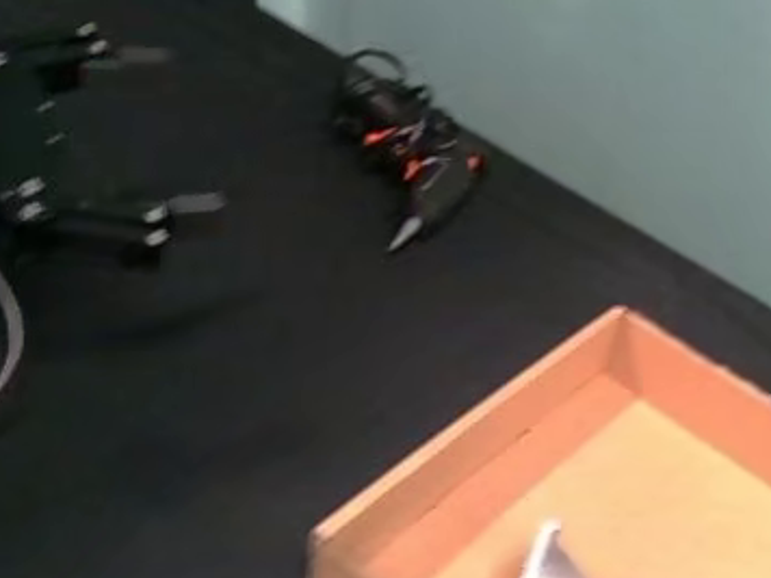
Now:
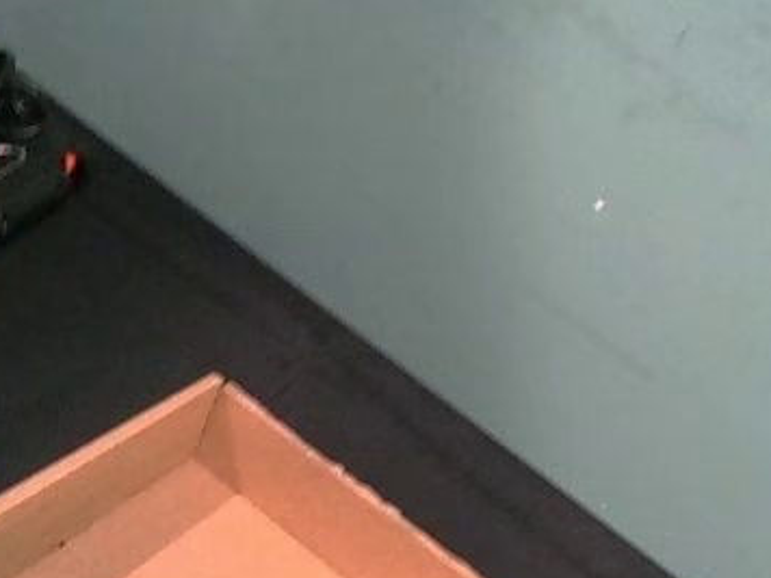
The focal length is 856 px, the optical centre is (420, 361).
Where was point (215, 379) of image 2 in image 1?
[618, 310]
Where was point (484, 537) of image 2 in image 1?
out of view
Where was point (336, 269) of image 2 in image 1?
[666, 226]
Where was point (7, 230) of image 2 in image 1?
[442, 219]
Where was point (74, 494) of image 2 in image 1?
[538, 393]
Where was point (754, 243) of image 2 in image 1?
out of view
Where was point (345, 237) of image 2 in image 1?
[673, 195]
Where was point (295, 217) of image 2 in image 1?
[624, 183]
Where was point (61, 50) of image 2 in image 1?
[409, 70]
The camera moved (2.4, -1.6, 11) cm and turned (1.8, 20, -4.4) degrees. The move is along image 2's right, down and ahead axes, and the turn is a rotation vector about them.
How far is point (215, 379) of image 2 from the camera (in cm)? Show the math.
In image 1: (618, 310)
Lens distortion: small
With the camera's turn undone = (618, 310) rotated by (-1.8, -20, 4.4) degrees = (318, 341)
Parallax in x = 318 − 215 = 103 px
Pixels from centre = 318 − 420 = -102 px
Depth = (focal length × move right − pixels from centre × move ahead) / parallax = (856 × 2.4 − (-102) × 11) / 103 = (2054.4 − (-1122)) / 103 = 3176.4 / 103 = 30.8 cm
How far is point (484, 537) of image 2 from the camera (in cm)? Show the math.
In image 1: out of view, so can't triangulate
Depth by eye ≈ 37.2 cm
